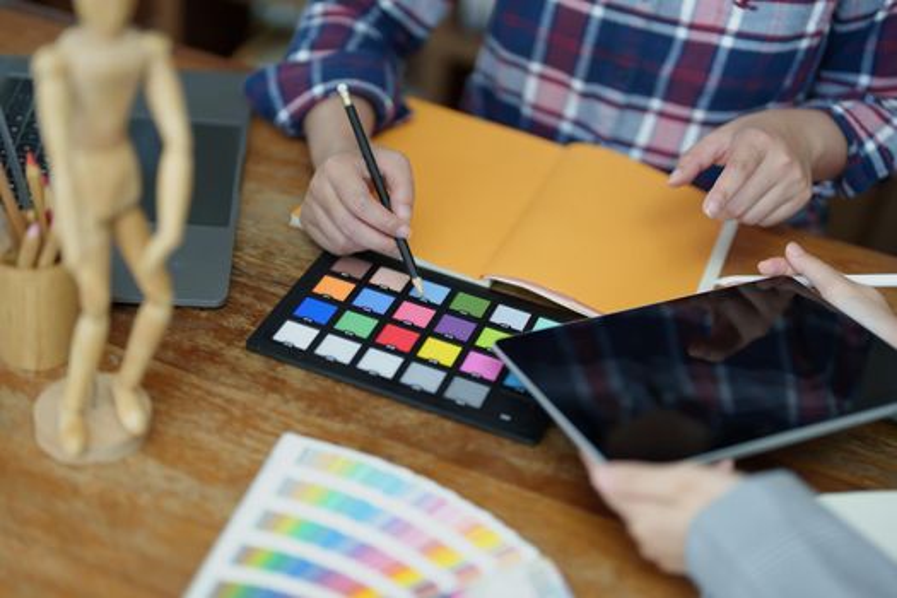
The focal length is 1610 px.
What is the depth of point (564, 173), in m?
1.430
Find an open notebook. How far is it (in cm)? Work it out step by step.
Position in the image: (552, 214)
Edge pixels: (378, 142), (720, 269)
Span in pixels = √((720 - 378)² + (269 - 142)²) = 365 px
True span ≈ 31.0 cm
Distance from the camera = focal length × true span / span in pixels = 1610 × 31.0 / 365 = 136.7 cm
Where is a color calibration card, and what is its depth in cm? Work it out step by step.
Position in the image: (410, 339)
Edge pixels: (281, 301), (547, 417)
Span in pixels = √((547 - 281)² + (417 - 301)²) = 290 px
True span ≈ 21.8 cm
Distance from the camera = focal length × true span / span in pixels = 1610 × 21.8 / 290 = 121.0 cm
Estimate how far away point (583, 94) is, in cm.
161.6
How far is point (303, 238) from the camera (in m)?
1.329
